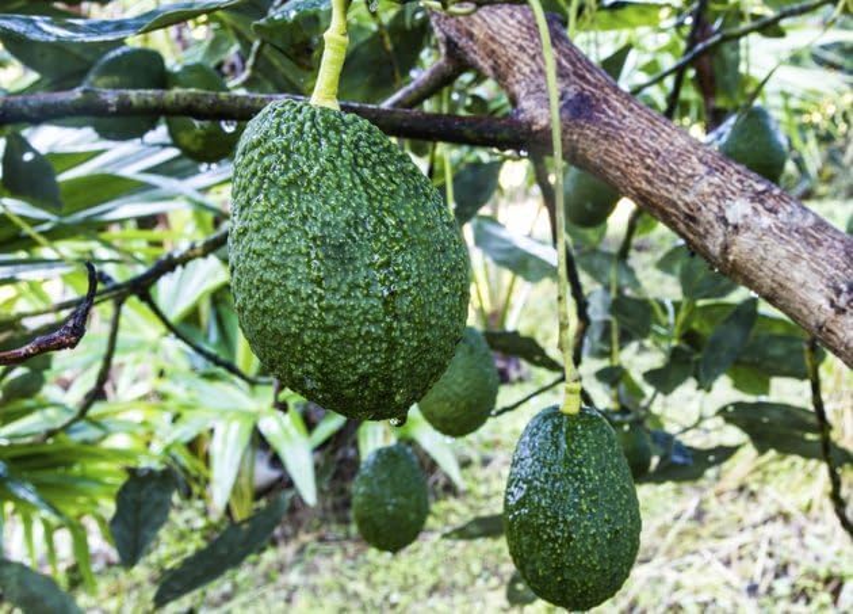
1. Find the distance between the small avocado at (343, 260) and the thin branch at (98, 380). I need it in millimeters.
Approximately 349 millimeters
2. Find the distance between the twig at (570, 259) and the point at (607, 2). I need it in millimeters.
Approximately 161 millimeters
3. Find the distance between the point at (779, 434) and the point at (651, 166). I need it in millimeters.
Approximately 259 millimeters
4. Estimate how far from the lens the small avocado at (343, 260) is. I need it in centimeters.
Approximately 44.2 centimeters
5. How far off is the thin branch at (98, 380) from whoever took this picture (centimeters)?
Approximately 74.6 centimeters
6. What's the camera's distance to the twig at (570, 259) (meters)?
Approximately 0.676 meters
